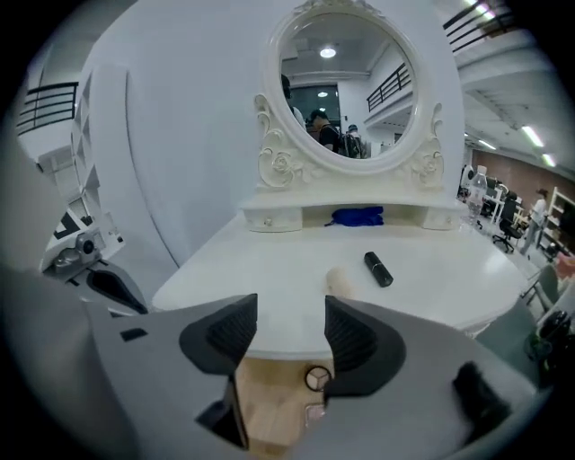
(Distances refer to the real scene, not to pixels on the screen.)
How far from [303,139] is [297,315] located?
433 mm

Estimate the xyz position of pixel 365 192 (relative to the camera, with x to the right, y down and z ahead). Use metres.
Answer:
(0.221, -0.111, 0.369)

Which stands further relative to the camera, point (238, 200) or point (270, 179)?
point (238, 200)

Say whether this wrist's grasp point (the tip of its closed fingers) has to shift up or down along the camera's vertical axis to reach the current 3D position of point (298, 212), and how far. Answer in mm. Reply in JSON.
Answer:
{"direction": "up", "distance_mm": 101}

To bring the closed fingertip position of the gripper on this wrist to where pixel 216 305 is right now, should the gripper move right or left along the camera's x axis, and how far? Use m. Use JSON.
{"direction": "left", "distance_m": 0.036}

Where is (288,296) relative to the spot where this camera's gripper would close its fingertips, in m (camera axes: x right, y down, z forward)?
(0.003, 0.057, 0.102)

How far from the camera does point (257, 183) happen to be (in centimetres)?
46.4

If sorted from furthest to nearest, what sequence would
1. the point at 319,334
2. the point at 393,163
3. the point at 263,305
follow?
1. the point at 393,163
2. the point at 263,305
3. the point at 319,334

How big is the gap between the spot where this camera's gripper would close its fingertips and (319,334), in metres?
0.10

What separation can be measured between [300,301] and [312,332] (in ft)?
0.17

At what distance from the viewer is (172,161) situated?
471mm

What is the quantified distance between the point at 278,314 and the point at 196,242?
2.458 ft

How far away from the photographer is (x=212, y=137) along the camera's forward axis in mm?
409

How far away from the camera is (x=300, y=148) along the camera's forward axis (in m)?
0.38

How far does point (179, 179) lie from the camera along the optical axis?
51.3cm

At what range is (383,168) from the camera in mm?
358

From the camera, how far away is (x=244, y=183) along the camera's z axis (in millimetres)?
487

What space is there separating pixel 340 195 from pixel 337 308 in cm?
34.5

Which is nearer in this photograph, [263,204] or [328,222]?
[263,204]

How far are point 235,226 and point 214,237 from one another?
8.6 centimetres

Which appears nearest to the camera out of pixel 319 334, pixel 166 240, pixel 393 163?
pixel 319 334

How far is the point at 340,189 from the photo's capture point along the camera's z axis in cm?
41.6

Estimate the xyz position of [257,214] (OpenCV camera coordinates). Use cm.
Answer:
(-9.6, -4.4, 37.5)

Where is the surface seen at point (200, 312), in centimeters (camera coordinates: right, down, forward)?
(-4.5, 4.1, 5.4)

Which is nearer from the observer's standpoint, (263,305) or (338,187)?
(263,305)

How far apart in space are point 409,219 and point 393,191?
119 millimetres

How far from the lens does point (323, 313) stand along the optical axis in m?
0.18
